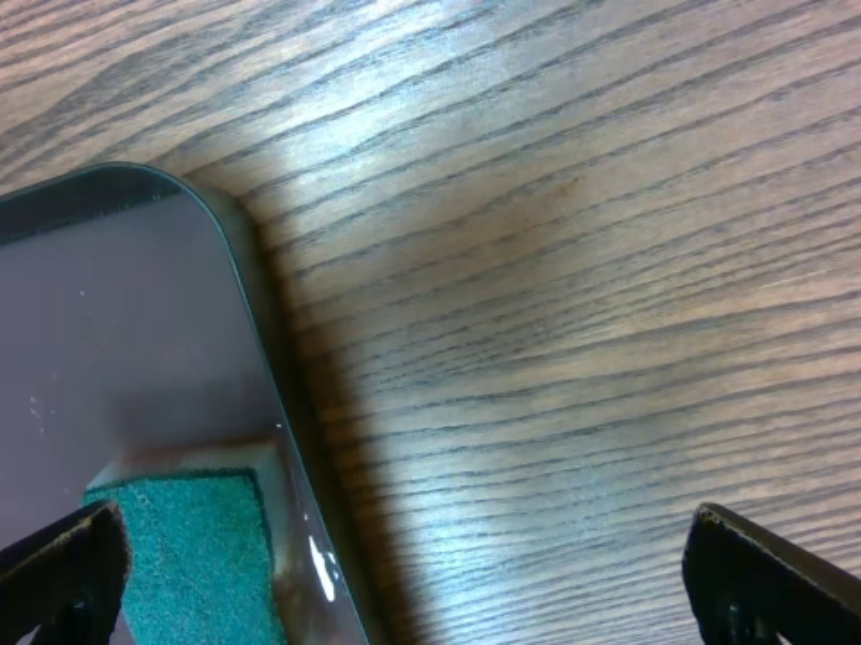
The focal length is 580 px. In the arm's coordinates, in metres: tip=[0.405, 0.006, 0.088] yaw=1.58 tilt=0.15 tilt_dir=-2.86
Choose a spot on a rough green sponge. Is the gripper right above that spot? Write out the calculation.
Rough green sponge: at (200, 597)
Where the gripper would land: (416, 347)
Gap right in the picture ≈ -0.066 m
Gap up in the picture ≈ -0.072 m
Picture right, in the arm's axes = (cos(yaw), sin(yaw)) = (cos(1.58), sin(1.58)) = (-0.009, 1.000)
Picture up, in the arm's axes = (-sin(yaw), cos(yaw)) = (-1.000, -0.009)
Move = gap right * picture right + gap up * picture up = -0.066 * (-0.009, 1.000) + (-0.072) * (-1.000, -0.009) = (0.073, -0.065) m
Target = tip + move = (0.405, 0.006) + (0.073, -0.065) = (0.478, -0.059) m
Distance to move = sqrt(0.073^2 + (-0.065)^2) = 0.098 m
Lined up (within 0.02 m)? 0.098 >= 0.02, so no
